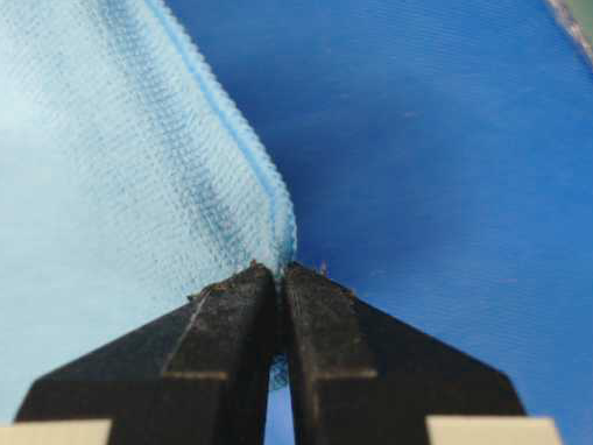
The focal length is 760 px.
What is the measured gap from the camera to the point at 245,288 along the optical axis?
132 millimetres

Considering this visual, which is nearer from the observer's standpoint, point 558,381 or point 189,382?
point 189,382

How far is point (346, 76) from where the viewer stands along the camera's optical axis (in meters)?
0.246

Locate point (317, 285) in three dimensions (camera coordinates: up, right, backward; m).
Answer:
(-0.011, 0.004, -0.132)

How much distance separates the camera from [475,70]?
0.253 m

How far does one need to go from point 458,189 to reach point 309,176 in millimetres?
49

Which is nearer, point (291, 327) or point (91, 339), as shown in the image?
point (291, 327)

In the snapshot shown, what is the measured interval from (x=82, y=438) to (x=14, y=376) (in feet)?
0.483

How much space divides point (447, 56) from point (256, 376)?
0.524 feet

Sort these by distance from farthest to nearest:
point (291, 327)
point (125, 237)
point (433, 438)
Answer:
point (125, 237), point (291, 327), point (433, 438)

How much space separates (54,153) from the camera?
21.2 cm

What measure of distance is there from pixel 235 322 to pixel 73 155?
11.6 cm

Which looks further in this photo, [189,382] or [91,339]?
[91,339]

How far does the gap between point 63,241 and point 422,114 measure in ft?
0.390

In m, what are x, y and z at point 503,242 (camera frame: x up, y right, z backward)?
(-0.007, 0.066, -0.243)

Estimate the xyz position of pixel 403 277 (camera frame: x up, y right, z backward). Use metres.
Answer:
(-0.017, 0.034, -0.237)

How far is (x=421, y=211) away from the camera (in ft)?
0.792

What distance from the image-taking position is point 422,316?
23.5cm

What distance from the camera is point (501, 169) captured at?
0.247 metres

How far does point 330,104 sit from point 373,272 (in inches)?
2.18

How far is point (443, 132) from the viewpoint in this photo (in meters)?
0.247

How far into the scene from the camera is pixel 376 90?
24.7cm

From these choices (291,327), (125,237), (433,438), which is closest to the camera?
(433,438)
